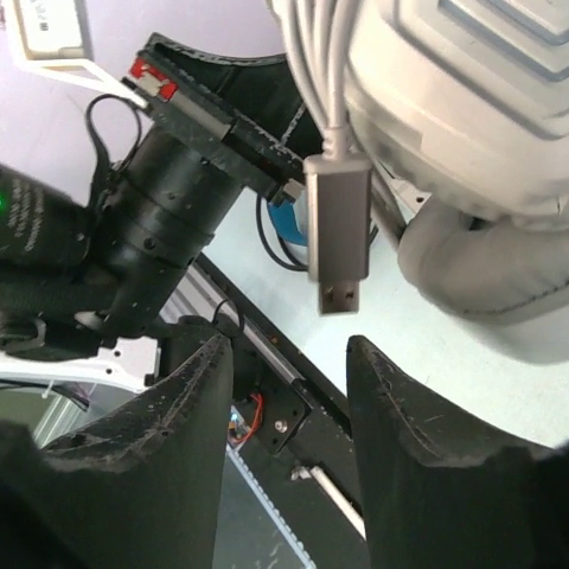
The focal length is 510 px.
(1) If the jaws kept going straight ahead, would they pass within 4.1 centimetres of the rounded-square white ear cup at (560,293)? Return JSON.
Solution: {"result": false}
